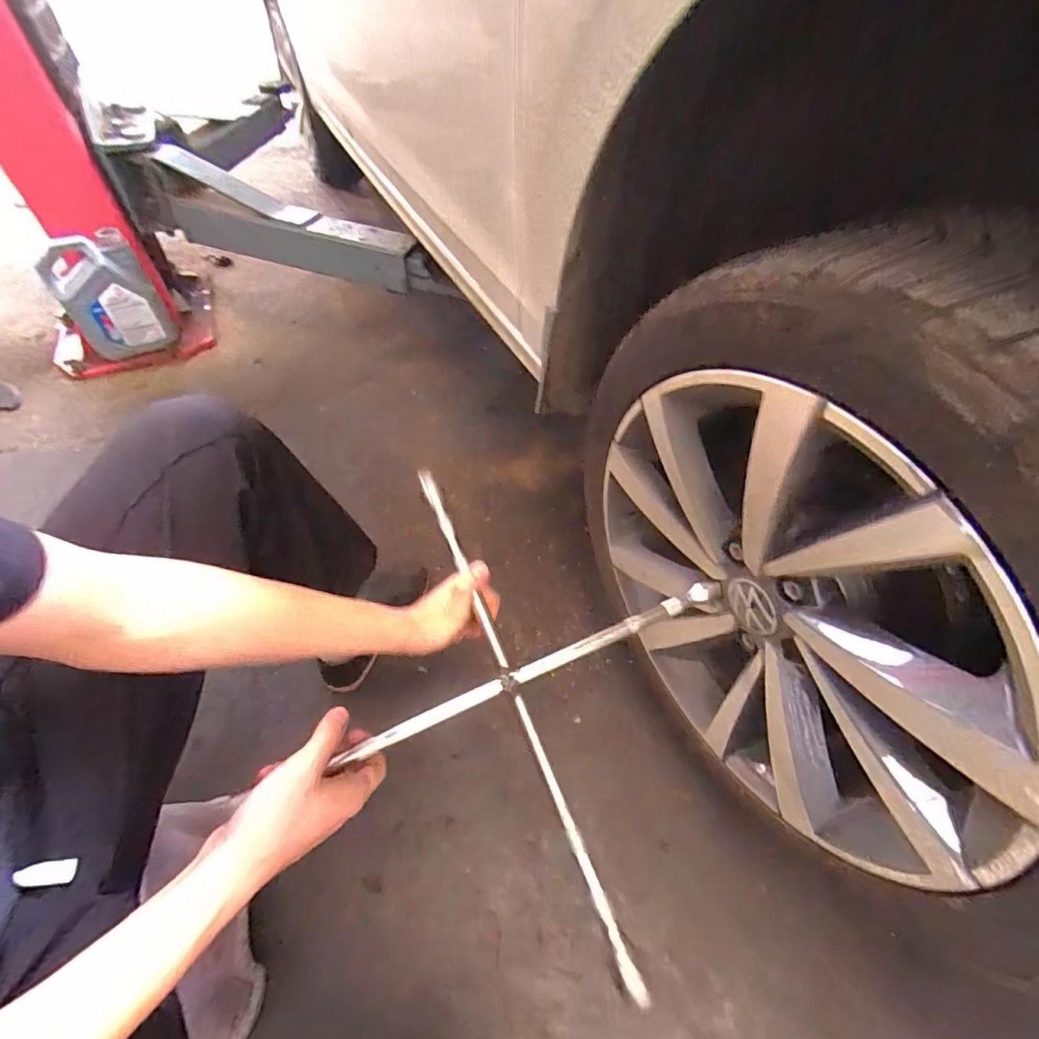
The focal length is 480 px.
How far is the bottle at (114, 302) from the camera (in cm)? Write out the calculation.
Edge pixels: (68, 236), (140, 356)
Real size ≈ 35.5 cm
Size in pixels = √((140 − 68)² + (356 − 236)²) = 140 px
Distance = focal length × real size / size in pixels = 480 × 35.5 / 140 = 121.7 cm
